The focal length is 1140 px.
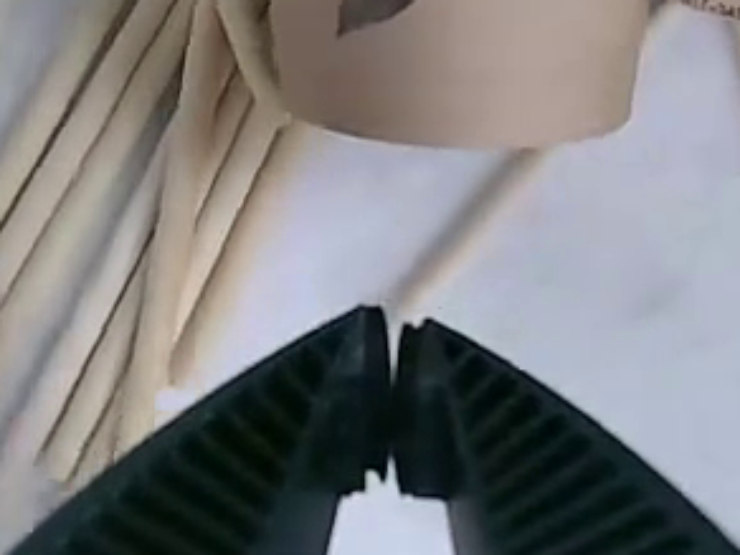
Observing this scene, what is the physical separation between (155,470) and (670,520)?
0.154 feet

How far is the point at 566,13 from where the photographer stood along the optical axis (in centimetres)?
14.2

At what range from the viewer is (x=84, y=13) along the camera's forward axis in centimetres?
19.4

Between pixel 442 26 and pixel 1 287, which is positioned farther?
pixel 1 287

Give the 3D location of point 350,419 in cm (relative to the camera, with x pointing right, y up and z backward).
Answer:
(-0.2, -1.5, -12.4)

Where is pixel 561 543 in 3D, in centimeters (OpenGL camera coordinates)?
(1.6, -2.2, -9.7)

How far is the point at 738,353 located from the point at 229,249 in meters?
0.093

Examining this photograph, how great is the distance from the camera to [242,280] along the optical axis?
195mm

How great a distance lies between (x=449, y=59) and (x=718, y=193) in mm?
84

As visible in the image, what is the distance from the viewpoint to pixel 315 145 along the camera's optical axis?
198 mm

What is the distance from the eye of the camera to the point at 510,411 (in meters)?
0.117

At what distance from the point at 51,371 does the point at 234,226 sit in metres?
0.037

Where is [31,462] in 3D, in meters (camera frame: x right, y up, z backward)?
(-0.054, -0.029, -0.190)

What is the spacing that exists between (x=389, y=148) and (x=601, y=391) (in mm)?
57

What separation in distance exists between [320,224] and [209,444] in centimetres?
8.9

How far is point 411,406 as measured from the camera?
0.414ft

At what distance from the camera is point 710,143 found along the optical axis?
8.12 inches

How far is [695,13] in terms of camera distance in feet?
0.680

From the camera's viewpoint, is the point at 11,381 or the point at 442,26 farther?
the point at 11,381

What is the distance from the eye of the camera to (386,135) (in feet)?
0.491
